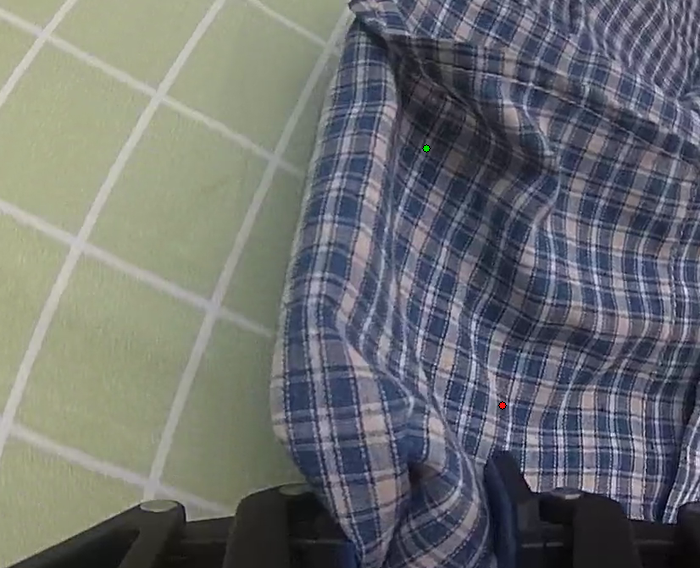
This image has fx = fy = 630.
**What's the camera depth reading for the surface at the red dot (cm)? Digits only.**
15.3

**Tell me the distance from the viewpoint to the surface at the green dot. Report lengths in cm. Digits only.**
15.4

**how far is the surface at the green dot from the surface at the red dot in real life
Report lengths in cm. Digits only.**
6.7

